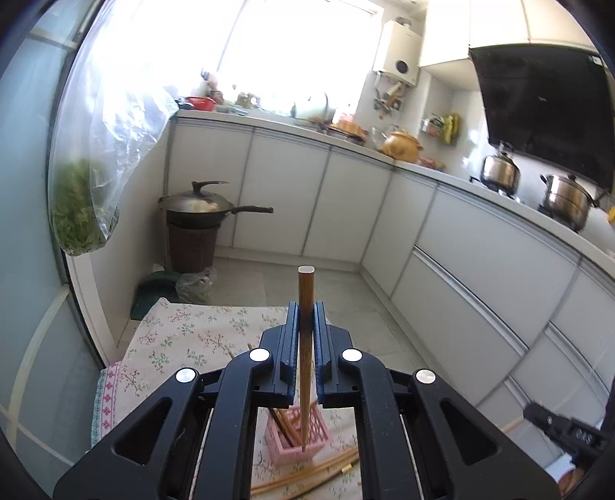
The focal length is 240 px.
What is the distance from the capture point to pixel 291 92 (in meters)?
1.46

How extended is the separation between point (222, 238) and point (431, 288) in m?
1.07

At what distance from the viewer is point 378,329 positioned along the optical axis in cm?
107.7

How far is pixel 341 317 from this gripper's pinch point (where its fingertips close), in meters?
1.03

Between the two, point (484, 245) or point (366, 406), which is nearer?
point (366, 406)

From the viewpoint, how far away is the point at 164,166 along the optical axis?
92.2 cm

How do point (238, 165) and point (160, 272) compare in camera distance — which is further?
point (238, 165)

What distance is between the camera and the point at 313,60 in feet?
4.58

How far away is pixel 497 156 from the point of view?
0.78 metres

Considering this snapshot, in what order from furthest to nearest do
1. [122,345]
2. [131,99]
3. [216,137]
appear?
[216,137] > [122,345] > [131,99]

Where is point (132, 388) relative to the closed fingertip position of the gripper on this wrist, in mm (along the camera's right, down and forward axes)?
(-324, 218, 161)

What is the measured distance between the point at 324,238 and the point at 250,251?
16.93 inches

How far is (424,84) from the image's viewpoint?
1.30 meters

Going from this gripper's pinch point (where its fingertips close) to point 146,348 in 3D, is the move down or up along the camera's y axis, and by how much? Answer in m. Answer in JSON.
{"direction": "down", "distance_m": 0.169}

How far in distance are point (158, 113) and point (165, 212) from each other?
25.41 inches

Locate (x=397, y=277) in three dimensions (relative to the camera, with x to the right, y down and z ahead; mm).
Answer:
(461, 131, 1153)

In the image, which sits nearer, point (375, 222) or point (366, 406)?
point (366, 406)

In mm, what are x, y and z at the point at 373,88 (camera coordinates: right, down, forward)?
(505, -1263, 1468)

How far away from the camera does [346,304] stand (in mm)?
1223

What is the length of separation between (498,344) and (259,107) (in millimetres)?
1895

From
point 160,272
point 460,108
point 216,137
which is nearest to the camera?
point 160,272

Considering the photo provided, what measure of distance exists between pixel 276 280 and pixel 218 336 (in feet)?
2.53

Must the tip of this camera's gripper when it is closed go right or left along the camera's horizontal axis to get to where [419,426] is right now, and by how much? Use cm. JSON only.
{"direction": "right", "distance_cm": 3.2}

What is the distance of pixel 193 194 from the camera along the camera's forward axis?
2.925 ft

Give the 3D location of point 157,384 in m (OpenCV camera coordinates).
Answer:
(-0.281, 0.248, 0.326)

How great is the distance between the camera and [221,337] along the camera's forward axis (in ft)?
1.58

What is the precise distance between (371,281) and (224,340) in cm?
110.6
